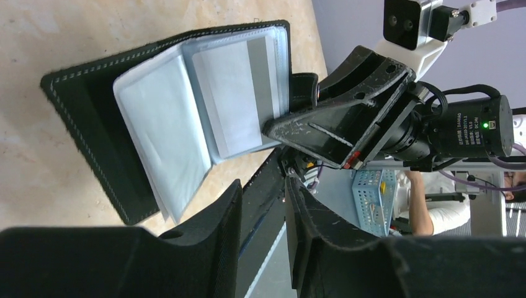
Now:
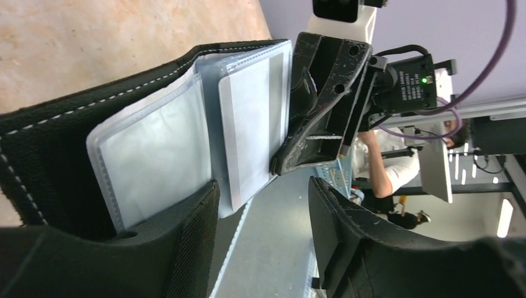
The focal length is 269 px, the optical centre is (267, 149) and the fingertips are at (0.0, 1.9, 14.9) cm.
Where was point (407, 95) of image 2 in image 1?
[464, 140]
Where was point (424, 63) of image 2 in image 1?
[488, 106]
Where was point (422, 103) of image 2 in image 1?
[484, 151]
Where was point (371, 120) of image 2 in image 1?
[433, 163]
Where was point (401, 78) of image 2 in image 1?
[458, 120]
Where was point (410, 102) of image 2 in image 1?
[468, 148]
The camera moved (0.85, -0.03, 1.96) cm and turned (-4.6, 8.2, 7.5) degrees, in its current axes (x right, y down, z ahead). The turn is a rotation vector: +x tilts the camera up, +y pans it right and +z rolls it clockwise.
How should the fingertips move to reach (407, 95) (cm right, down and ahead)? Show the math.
In image 1: (464, 140)
Lens distortion: small
Without the rotation = (464, 140) rotated by (4.6, -8.2, -7.5) degrees = (408, 99)
Parallax in y = 99 - 95 = 4 px, too small to triangulate
Estimated depth ≈ 27.2 cm
Right of the camera ≈ 14.3 cm
Down from the camera ≈ -5.4 cm
From the fingertips = (right, down, depth) - fingertips = (14.3, -5.4, 27.2) - (0.0, 1.9, 14.9) = (14.3, -7.3, 12.3) cm
Is that point where the fingertips would close? no
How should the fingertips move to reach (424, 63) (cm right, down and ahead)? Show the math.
In image 1: (488, 106)
Lens distortion: small
Without the rotation = (488, 106) rotated by (4.6, -8.2, -7.5) degrees = (425, 65)
Parallax in y = 65 - 63 = 2 px, too small to triangulate
Estimated depth ≈ 26.4 cm
Right of the camera ≈ 15.6 cm
Down from the camera ≈ -8.5 cm
From the fingertips = (right, down, depth) - fingertips = (15.6, -8.5, 26.4) - (0.0, 1.9, 14.9) = (15.6, -10.4, 11.5) cm
Is that point where the fingertips would close? no
